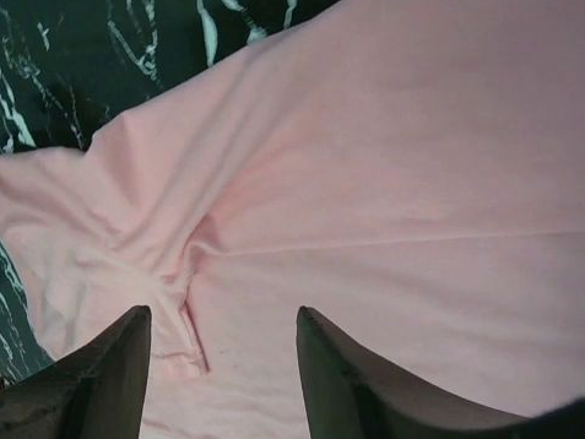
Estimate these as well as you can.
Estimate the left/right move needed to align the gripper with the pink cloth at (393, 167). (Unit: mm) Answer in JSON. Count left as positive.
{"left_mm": -75}
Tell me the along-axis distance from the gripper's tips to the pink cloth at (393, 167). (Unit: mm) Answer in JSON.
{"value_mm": 83}
